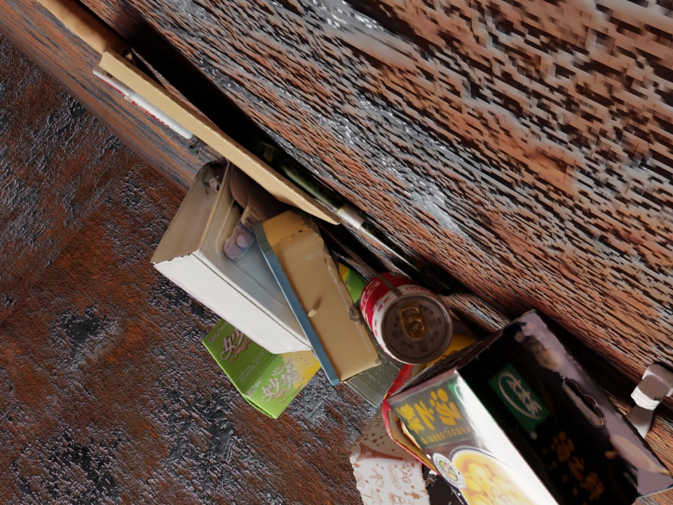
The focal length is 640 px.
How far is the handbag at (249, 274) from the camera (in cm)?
71.5
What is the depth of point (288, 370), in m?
0.83
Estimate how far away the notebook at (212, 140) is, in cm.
52.8
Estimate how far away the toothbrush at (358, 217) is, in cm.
45.8
